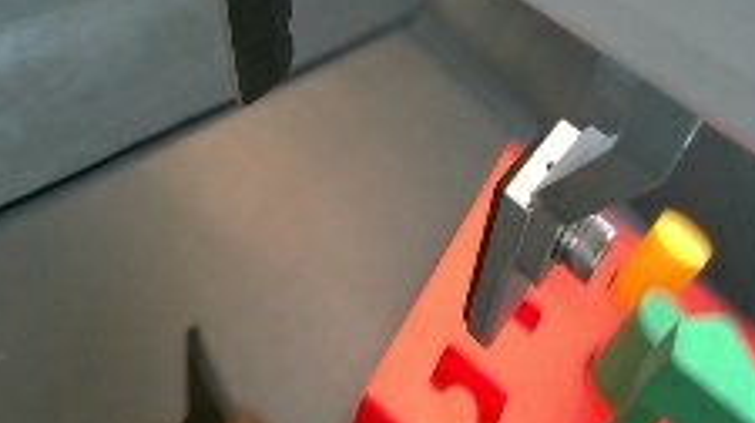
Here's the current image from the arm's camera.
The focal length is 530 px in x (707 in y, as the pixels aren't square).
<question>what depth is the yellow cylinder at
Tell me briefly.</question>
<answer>Somewhere near 33.2 cm.</answer>
